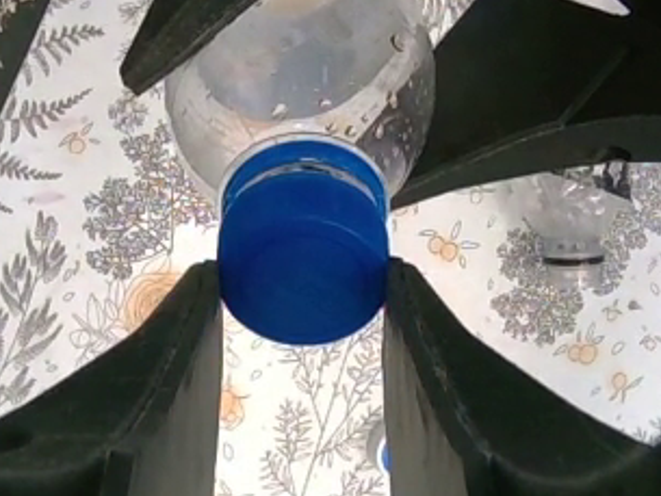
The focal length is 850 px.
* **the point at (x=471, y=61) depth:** 20.4 cm
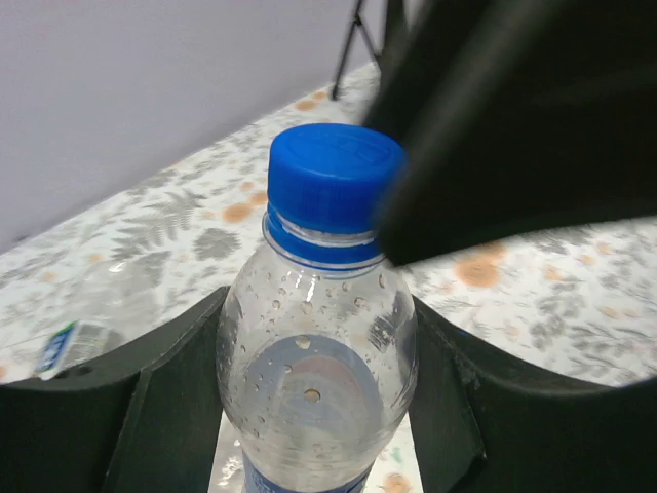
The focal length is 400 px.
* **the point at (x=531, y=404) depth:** 5.5 cm
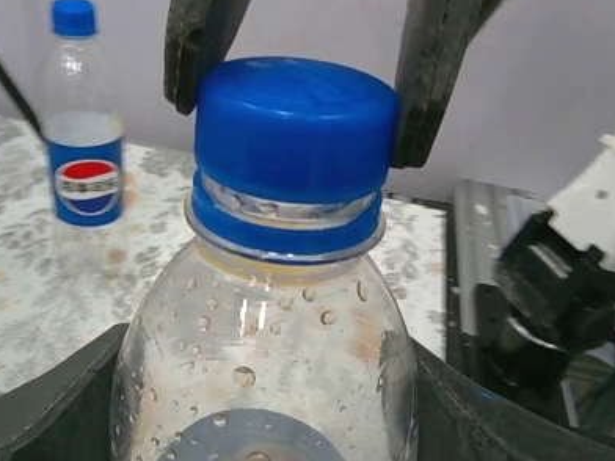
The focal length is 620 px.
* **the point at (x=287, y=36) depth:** 68.2 cm
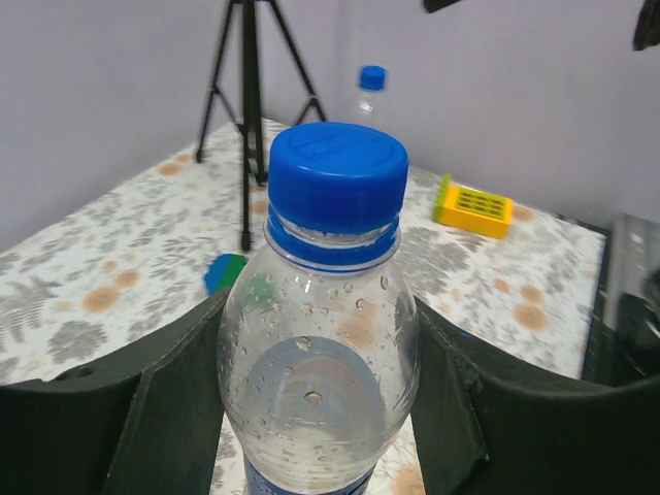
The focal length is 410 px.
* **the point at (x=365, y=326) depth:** 9.6 cm
